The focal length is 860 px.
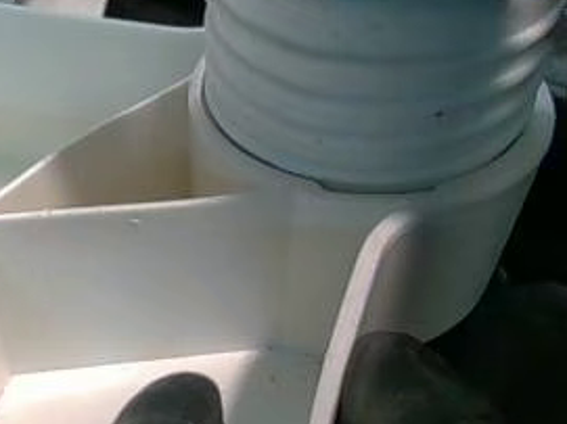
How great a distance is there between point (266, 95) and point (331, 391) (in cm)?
3.8

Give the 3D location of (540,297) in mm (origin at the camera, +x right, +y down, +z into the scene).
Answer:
(39, 13, 132)

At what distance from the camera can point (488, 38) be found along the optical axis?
0.309 ft

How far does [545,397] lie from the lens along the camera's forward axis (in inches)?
4.65

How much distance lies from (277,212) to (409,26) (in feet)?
0.11

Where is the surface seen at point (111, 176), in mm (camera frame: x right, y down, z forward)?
(-28, -6, 138)

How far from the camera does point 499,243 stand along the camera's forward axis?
0.402 feet

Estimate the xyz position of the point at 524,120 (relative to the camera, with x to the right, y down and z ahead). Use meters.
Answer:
(0.031, -0.012, 0.116)

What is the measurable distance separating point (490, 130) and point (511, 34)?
16mm

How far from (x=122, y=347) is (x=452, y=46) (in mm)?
70

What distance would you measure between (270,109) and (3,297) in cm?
5.1

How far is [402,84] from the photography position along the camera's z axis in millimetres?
98

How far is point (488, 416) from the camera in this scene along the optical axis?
0.255 ft

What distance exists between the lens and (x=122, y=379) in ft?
0.43

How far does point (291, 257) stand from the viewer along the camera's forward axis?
0.12m

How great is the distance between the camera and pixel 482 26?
9.1 centimetres

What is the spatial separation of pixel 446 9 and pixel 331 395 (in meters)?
0.04

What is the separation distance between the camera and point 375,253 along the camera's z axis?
105 millimetres
